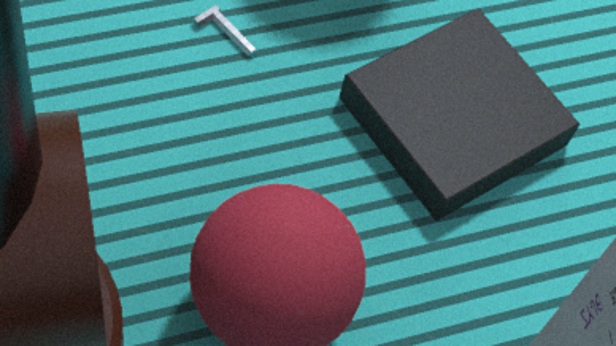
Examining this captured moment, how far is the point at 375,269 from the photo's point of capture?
0.51m

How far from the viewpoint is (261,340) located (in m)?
0.44

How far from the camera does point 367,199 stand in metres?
0.53

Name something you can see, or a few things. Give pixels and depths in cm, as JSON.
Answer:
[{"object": "hex key", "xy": [226, 27], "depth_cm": 56.3}, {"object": "ball", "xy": [277, 272], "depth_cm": 42.8}, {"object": "box", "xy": [458, 111], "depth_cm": 53.5}]

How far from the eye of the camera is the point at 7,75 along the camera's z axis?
30.4 cm

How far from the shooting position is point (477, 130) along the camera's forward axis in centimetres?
53.1
